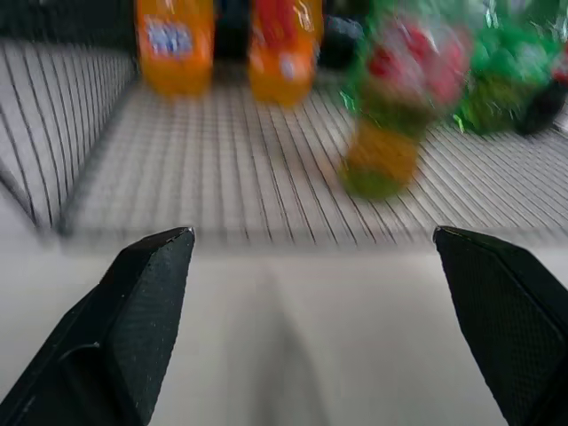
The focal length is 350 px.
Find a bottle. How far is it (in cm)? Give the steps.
Pixel: (176, 28)
Opposite edges: (139, 47), (212, 47)
Size in the image = 212 − 139 = 73 px
Physical size ≈ 6.1 cm
Distance from the camera = focal length × physical size ÷ size in the image = 350 × 6.1 ÷ 73 = 29.2 cm
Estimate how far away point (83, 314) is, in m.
0.061
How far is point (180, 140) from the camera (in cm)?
25.3
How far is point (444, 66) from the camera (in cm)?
18.2
